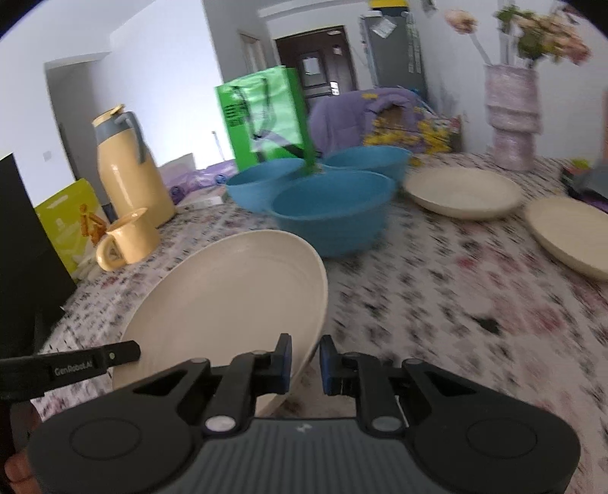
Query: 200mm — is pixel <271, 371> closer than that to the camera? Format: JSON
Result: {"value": true}
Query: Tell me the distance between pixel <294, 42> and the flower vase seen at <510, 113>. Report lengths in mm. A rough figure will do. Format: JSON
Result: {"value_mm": 4760}
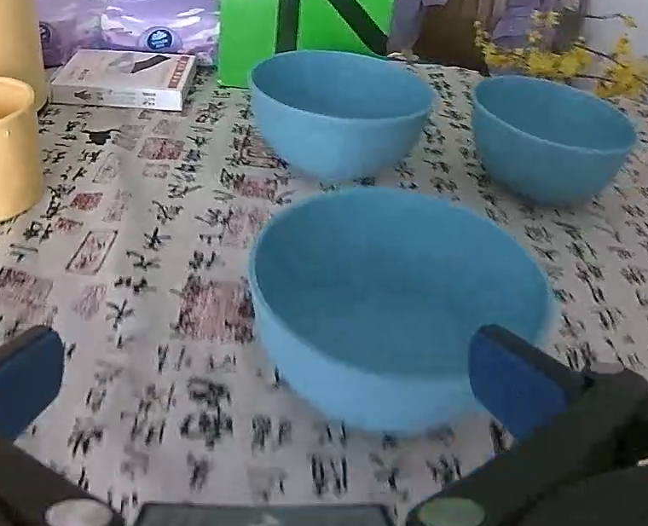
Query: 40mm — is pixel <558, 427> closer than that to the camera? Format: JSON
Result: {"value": false}
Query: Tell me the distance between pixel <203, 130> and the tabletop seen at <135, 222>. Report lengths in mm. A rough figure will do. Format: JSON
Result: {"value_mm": 157}
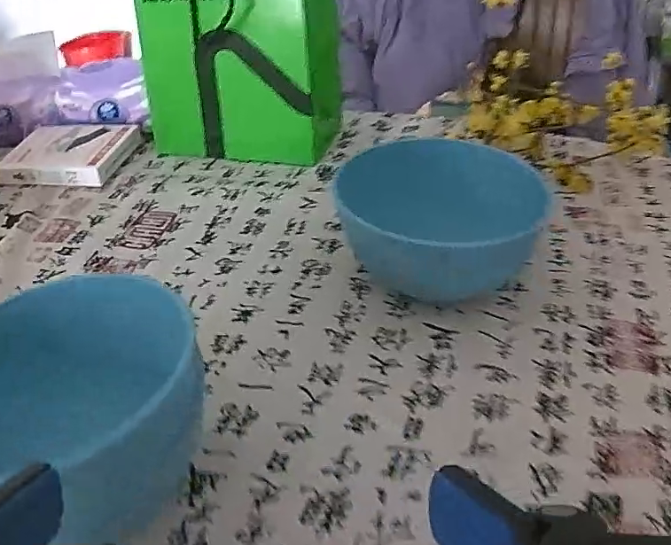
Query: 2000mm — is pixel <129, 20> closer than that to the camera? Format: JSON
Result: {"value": false}
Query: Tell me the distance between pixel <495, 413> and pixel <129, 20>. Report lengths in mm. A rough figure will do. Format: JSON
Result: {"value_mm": 2979}
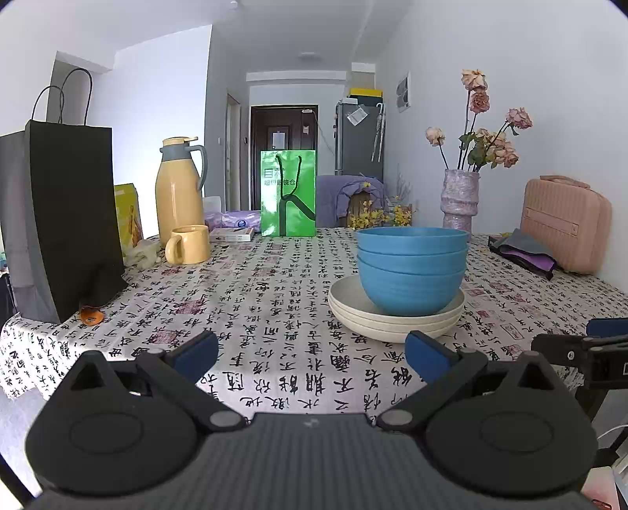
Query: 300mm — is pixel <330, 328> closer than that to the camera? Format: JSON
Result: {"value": false}
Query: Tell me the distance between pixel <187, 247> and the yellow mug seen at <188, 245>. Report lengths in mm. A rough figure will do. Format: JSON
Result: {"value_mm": 6}
